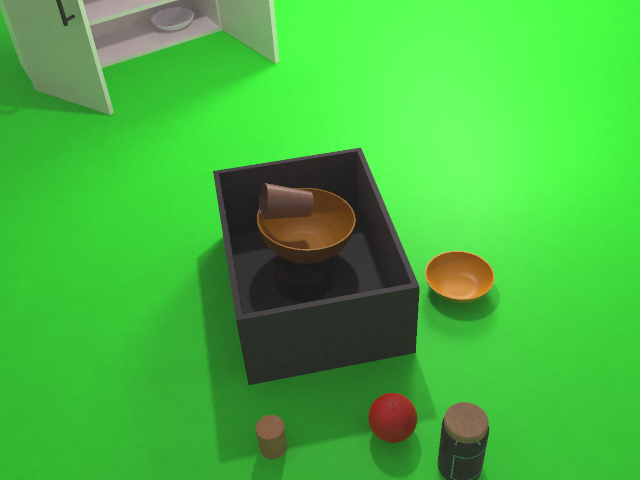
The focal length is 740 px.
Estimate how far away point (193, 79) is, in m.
2.05
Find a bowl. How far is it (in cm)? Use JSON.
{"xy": [311, 230], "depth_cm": 147.9}
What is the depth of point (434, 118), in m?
1.85
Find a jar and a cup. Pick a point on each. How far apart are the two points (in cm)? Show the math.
Jar: pixel (463, 442), depth ≈ 104.3 cm
Cup: pixel (284, 202), depth ≈ 136.5 cm
Difference across the image ≈ 44.5 cm
Depth difference = 136.5 − 104.3 = 32.2 cm
Total distance = √(difference across the image² + depth difference²) = √(44.5² + 32.2²) = 54.9 cm
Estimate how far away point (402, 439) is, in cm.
115.1
